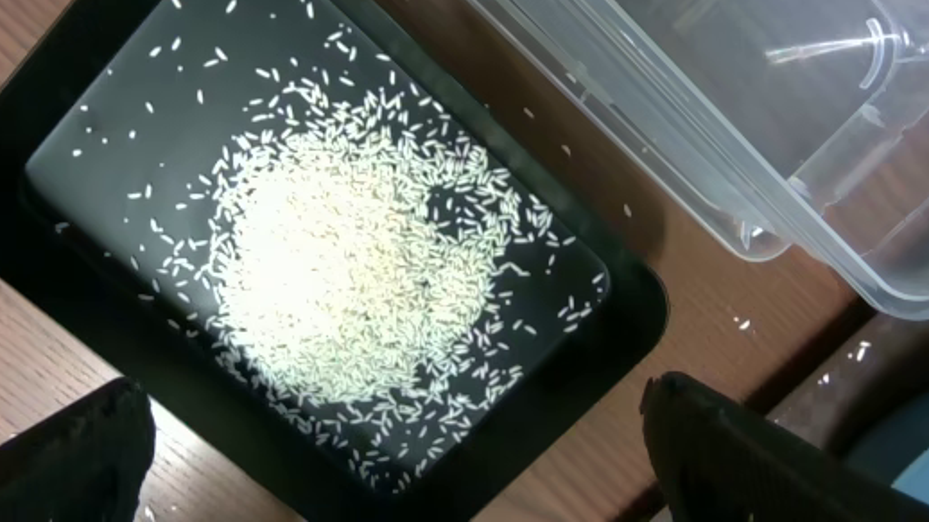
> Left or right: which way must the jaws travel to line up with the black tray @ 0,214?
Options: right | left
left
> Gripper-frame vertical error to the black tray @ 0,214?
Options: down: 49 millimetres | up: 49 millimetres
down: 49 millimetres
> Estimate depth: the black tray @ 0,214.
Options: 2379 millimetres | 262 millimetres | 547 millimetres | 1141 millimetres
262 millimetres
